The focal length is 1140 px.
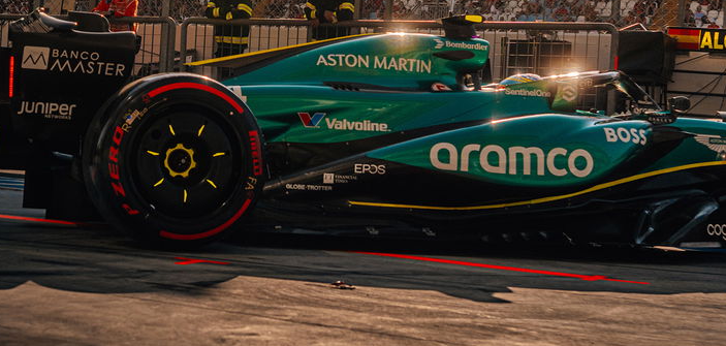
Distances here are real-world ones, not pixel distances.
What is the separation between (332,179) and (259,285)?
1687mm

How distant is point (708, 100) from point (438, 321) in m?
11.2

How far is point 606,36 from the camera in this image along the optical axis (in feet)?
38.5

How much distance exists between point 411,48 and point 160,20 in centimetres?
720

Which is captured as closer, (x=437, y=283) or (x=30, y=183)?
(x=437, y=283)

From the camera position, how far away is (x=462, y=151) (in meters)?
6.61

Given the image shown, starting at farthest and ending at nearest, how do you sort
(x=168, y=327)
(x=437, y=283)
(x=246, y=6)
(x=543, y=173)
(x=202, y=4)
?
1. (x=202, y=4)
2. (x=246, y=6)
3. (x=543, y=173)
4. (x=437, y=283)
5. (x=168, y=327)

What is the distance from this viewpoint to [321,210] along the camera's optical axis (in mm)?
6537

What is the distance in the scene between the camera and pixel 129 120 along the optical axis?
239 inches

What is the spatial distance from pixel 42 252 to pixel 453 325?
244 centimetres

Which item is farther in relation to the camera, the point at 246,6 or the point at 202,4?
the point at 202,4

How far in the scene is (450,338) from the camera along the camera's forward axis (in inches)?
154

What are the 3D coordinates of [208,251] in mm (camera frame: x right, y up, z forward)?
(-814, -416, 6128)

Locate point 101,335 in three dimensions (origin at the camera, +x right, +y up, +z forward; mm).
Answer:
(-834, -521, 3739)

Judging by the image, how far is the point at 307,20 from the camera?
13012 millimetres

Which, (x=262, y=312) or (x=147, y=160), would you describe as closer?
(x=262, y=312)

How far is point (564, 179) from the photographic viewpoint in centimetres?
656

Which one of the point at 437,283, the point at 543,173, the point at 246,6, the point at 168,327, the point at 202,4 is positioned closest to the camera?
the point at 168,327

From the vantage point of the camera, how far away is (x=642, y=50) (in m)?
12.2

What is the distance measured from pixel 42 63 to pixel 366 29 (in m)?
6.74

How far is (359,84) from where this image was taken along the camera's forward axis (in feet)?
22.7

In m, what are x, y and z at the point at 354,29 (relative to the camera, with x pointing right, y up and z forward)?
(-0.09, 1.61, 12.96)

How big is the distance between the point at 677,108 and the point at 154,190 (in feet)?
10.6
